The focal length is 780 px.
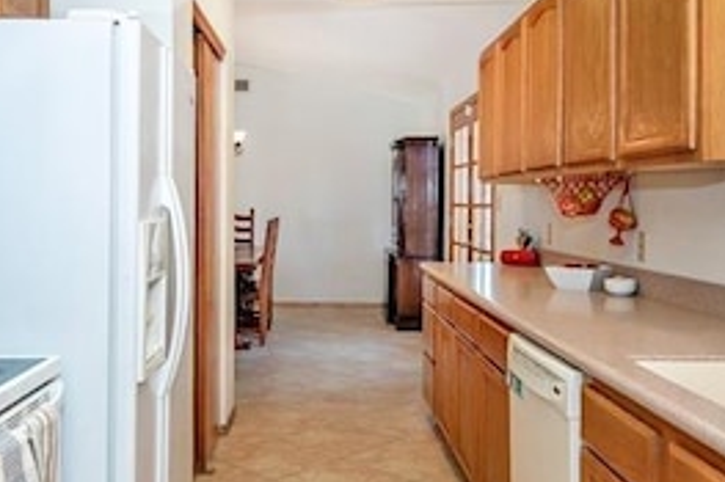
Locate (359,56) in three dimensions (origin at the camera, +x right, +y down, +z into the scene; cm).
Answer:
(-5, -161, 672)

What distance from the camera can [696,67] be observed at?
1935mm

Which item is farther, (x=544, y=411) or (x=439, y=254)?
(x=439, y=254)

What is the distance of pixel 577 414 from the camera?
1.89 m

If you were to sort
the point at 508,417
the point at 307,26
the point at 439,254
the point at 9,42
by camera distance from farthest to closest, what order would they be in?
the point at 439,254 → the point at 307,26 → the point at 508,417 → the point at 9,42

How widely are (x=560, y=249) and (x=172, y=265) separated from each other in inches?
105

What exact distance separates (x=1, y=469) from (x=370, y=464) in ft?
8.58

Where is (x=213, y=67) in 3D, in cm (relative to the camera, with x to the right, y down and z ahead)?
(-77, -89, 391)

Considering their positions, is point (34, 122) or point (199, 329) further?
point (199, 329)

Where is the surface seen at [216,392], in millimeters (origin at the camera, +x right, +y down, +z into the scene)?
(-733, 744, 3819)

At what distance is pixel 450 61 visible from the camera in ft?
22.0

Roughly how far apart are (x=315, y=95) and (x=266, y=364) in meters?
4.14

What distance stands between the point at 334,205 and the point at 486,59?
16.2ft

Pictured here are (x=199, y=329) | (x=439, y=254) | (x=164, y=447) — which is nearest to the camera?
(x=164, y=447)

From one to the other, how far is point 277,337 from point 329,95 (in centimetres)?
329

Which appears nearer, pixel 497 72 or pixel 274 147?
pixel 497 72

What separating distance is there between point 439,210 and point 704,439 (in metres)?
6.65

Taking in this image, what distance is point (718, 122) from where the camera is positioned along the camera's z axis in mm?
1944

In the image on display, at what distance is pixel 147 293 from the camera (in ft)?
6.06

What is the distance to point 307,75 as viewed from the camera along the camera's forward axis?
897 centimetres

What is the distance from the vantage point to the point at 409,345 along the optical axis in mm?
6854

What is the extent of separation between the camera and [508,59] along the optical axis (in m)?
3.81

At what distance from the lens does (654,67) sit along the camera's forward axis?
7.11 feet
